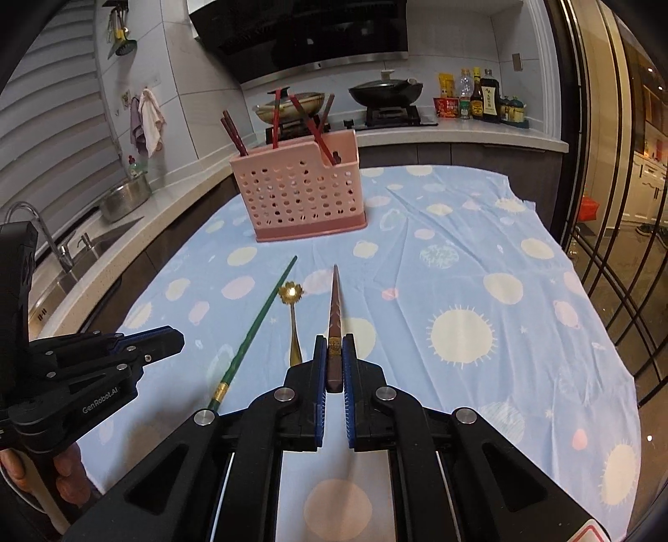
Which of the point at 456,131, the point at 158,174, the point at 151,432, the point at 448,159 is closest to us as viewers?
the point at 151,432

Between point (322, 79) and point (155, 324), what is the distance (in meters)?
1.356

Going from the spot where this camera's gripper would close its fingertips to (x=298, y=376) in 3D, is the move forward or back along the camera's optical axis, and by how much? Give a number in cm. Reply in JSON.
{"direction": "back", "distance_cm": 3.7}

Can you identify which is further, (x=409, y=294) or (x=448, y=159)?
(x=448, y=159)

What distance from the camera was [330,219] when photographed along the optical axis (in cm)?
38.2

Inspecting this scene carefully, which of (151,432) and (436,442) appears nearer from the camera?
(436,442)

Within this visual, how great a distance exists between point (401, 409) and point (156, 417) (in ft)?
0.845

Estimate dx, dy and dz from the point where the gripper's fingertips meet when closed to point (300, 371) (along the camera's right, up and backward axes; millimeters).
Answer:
(-14, 2, 35)

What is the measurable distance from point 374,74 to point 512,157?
0.816 meters

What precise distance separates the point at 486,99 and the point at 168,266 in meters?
1.304

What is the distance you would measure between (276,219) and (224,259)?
106 mm

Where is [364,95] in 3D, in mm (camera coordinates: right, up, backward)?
(115, 743, -840)

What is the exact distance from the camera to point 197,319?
0.969 ft

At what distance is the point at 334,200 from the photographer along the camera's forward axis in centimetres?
36.3

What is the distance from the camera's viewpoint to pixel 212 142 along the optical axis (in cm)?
91.9

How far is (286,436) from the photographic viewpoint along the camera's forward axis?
0.211 ft

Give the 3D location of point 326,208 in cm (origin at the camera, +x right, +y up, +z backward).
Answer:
(-1.3, 10.6, -37.0)

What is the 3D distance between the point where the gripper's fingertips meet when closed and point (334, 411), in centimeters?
8.8

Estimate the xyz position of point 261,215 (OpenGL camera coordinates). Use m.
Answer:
(-0.117, 0.101, -0.386)

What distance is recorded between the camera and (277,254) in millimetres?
372

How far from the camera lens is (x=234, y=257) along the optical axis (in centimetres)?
39.3

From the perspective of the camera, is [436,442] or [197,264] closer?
[436,442]

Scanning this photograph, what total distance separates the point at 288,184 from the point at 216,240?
20.4 centimetres

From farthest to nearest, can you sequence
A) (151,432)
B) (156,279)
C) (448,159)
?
(448,159)
(156,279)
(151,432)

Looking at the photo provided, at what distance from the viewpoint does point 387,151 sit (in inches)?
30.50

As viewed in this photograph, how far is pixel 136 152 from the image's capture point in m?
0.782

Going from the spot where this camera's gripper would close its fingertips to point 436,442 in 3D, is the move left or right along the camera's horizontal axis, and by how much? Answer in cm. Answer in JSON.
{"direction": "right", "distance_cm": 2.8}
